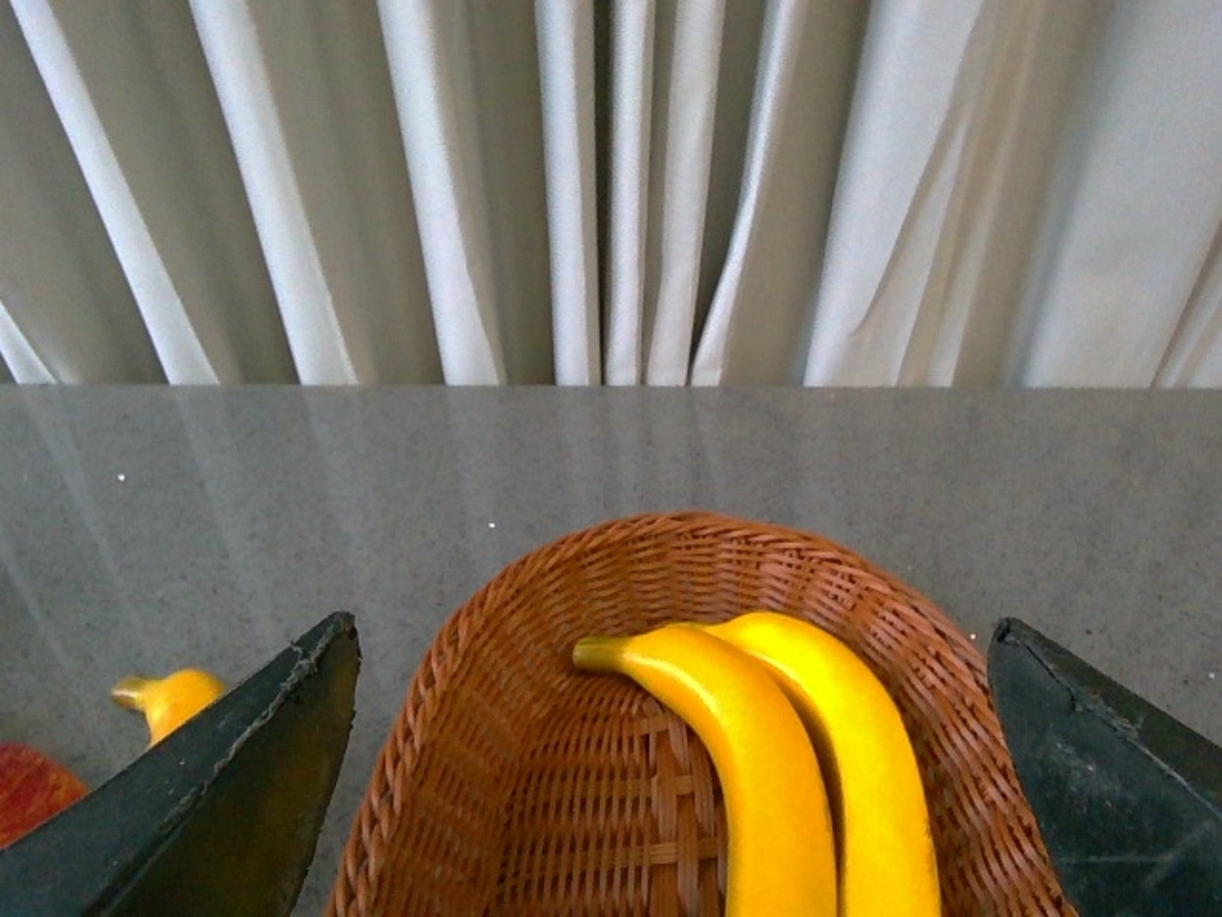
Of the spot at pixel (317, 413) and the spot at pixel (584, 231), the spot at pixel (317, 413) is lower.
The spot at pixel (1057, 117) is 21.2 centimeters above the table.
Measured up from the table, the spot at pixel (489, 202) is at 15.1 centimeters.
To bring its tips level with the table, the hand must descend 23.3 centimeters.
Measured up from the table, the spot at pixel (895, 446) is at 0.0 centimeters.
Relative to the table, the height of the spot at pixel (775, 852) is 5.4 centimeters.
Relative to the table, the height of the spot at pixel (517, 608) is 5.4 centimeters.
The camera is 30.7 centimeters above the table.
